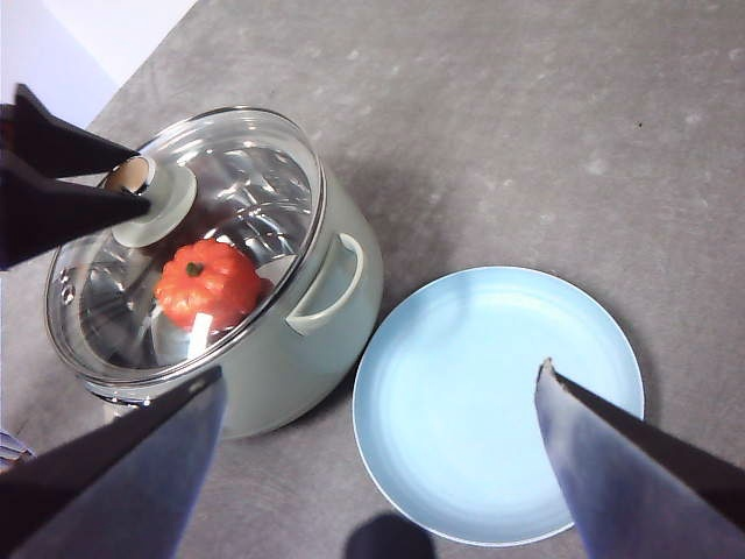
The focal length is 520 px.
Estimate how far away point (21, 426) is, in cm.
53.8
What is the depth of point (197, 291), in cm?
39.8
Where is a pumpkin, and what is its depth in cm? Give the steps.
Location: (211, 278)
Edges: (173, 322), (242, 253)
Span in pixels = √((242 − 173)² + (322 − 253)²) = 98 px
Real span ≈ 7.5 cm
Distance = focal length × real span ÷ span in pixels = 520 × 7.5 ÷ 98 = 39.8 cm
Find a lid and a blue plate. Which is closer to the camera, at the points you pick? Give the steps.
Lid: pixel (257, 192), depth ≈ 47.5 cm
Blue plate: pixel (448, 436), depth ≈ 38.2 cm
Depths: 38.2 < 47.5
Answer: blue plate
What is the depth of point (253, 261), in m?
0.518
